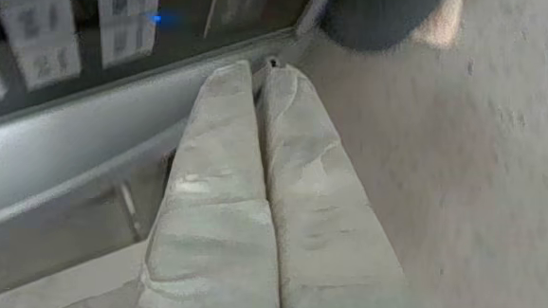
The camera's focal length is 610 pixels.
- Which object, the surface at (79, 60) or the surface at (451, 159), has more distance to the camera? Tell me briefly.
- Farther: the surface at (451, 159)
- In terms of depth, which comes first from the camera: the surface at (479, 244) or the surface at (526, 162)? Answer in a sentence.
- That's the surface at (526, 162).
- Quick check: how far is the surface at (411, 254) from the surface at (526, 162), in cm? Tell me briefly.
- Roughly 7.9 cm.
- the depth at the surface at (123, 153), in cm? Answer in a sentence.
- I'd say 17.0 cm.
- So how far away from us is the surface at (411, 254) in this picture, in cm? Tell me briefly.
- Looks like 23.2 cm.
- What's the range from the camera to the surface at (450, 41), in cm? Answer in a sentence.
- It's about 16.9 cm away.
